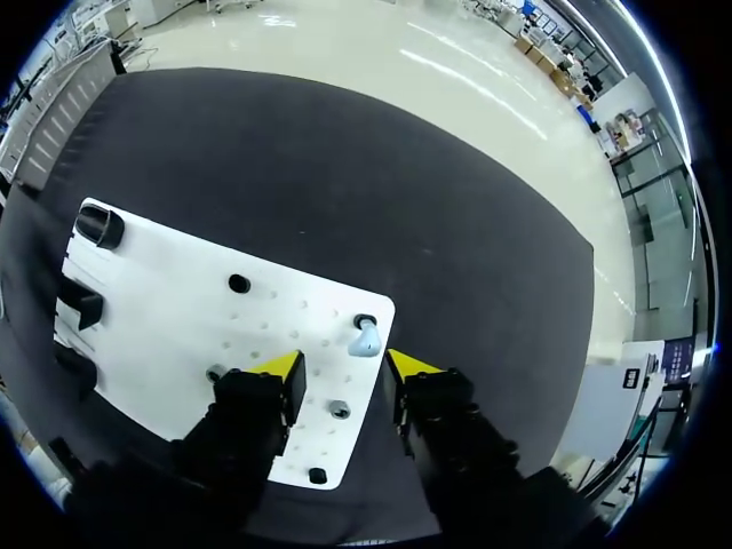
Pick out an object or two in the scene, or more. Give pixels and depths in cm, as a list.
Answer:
- earbud (364, 339): 12.1 cm

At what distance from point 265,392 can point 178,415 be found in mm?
113

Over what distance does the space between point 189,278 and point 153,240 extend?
0.044 m

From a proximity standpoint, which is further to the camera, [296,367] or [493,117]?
[493,117]

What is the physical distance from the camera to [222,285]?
137mm

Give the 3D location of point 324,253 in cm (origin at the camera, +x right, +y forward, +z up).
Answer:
(-1.8, 15.8, 0.9)

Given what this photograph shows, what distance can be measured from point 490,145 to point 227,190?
0.274m

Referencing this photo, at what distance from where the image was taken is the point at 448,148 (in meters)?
0.202

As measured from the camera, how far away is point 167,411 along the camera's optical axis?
0.360 feet

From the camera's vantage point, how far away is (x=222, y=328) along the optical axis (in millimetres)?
132

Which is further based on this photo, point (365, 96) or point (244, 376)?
point (365, 96)

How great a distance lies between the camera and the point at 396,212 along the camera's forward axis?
0.175 metres

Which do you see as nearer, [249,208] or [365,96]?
[249,208]

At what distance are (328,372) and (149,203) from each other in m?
0.183

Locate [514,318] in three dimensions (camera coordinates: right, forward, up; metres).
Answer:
(0.152, 0.187, -0.049)

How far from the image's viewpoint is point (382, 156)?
182 mm

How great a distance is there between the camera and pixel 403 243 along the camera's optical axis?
0.564ft

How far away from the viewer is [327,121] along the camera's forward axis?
0.581ft
